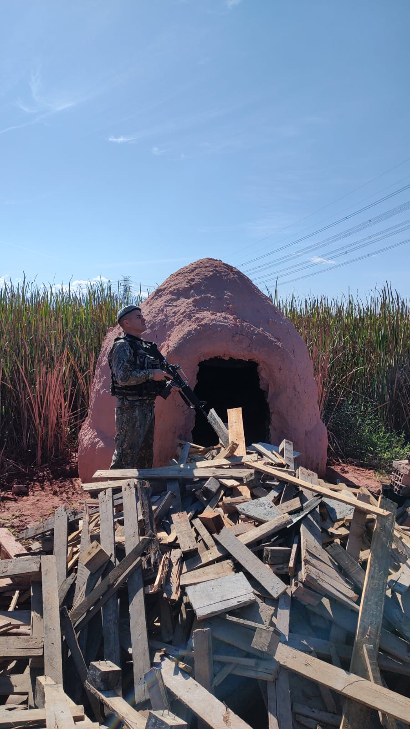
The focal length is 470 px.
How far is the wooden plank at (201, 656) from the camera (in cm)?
233.2
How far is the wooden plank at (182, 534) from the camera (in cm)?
310.2
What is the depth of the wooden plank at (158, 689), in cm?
225.8
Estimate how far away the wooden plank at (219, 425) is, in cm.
444.1
